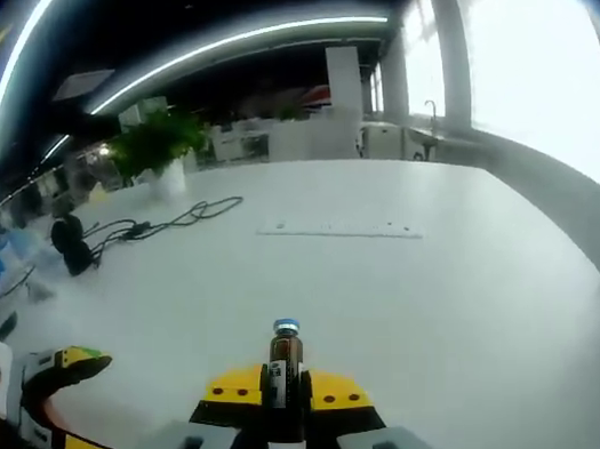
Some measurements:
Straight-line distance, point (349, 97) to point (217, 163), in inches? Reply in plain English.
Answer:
Best guess: 105.5 inches.
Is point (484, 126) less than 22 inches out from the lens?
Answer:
No.
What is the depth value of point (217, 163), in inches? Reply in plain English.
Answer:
It's about 152.6 inches away.
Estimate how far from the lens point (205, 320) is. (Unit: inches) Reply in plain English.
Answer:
I'd estimate 10.0 inches.
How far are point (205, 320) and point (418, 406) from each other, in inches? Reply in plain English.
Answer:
About 9.7 inches.
